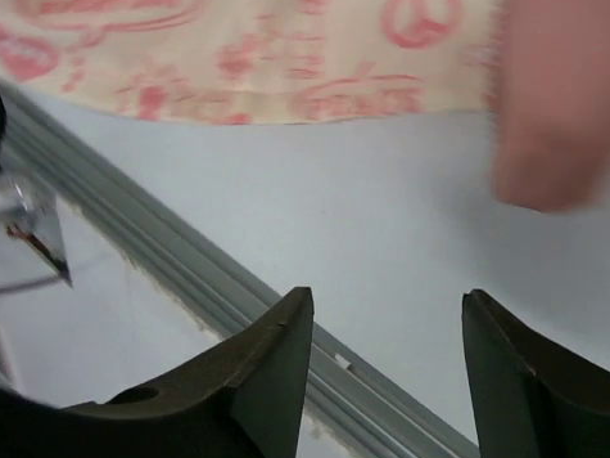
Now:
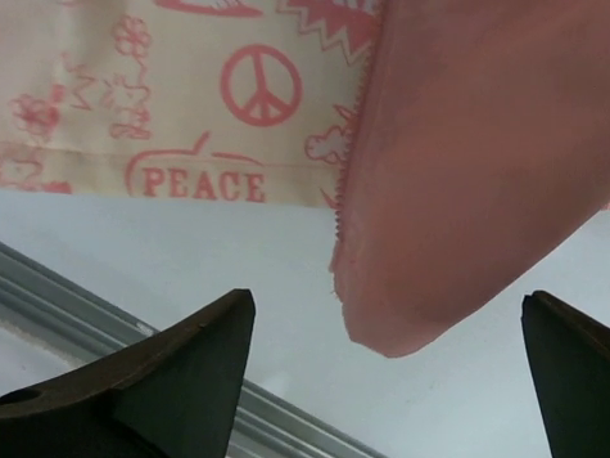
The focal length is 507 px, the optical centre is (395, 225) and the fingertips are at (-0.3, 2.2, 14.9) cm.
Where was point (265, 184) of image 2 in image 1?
[421, 96]
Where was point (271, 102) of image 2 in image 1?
[429, 26]
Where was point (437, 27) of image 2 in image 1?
out of view
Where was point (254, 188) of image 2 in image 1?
[411, 100]
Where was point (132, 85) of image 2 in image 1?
[312, 32]
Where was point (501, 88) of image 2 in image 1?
out of view
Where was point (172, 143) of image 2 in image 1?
[339, 74]
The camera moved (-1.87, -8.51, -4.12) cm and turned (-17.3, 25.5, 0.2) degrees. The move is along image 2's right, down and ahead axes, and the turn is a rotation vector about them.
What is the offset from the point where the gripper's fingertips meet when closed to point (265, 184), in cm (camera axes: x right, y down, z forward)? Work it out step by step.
In image 1: (421, 96)
Lens distortion: small
Without the rotation = (421, 96) rotated by (17.3, -25.5, -0.2) degrees = (167, -110)
Disparity in y = -110 - 184 = -294 px
Pixels from centre = -110 - 225 = -335 px
Depth = (focal length * move down - pixels from centre * move ahead) / disparity = (507 * (-8.51) - (-335) * (-4.12)) / (-294) = (-4314.57 - 1380.2) / (-294) = -5694.77 / (-294) = 19.4 cm
Right of the camera = (x - centre x) * depth / focal length = (265 - 395) * 19.4 / 507 = -5.0 cm
Down from the camera = (y - centre y) * depth / focal length = (184 - 225) * 19.4 / 507 = -1.6 cm
Offset = (right, down, depth) - fingertips = (-5.0, -1.6, 19.4) - (-0.3, 2.2, 14.9) = (-4.7, -3.8, 4.5) cm
Between the fingers? no
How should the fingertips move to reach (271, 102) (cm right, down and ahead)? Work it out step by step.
In image 1: (429, 26)
Lens distortion: small
Without the rotation = (429, 26) rotated by (17.3, -25.5, -0.2) degrees = (173, -212)
Disparity in y = -212 - 102 = -314 px
Pixels from centre = -212 - 225 = -437 px
Depth = (focal length * move down - pixels from centre * move ahead) / disparity = (507 * (-8.51) - (-437) * (-4.12)) / (-314) = (-4314.57 - 1800.44) / (-314) = -6115.01 / (-314) = 19.5 cm
Right of the camera = (x - centre x) * depth / focal length = (271 - 395) * 19.5 / 507 = -4.8 cm
Down from the camera = (y - centre y) * depth / focal length = (102 - 225) * 19.5 / 507 = -4.7 cm
Offset = (right, down, depth) - fingertips = (-4.8, -4.7, 19.5) - (-0.3, 2.2, 14.9) = (-4.5, -6.9, 4.6) cm
Between the fingers? no
